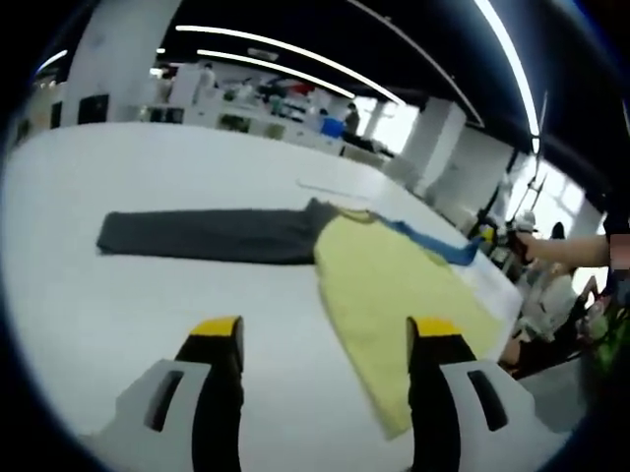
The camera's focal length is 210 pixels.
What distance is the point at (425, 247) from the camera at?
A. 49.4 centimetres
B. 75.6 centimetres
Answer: A. 49.4 centimetres
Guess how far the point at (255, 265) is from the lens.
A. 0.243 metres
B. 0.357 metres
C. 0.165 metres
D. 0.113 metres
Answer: A. 0.243 metres
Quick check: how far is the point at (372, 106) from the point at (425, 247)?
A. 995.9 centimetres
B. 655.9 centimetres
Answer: B. 655.9 centimetres
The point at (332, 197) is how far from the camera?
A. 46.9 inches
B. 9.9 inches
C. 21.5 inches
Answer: C. 21.5 inches
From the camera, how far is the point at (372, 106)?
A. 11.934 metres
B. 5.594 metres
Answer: B. 5.594 metres
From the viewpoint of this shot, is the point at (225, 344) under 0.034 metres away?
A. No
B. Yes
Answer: A. No
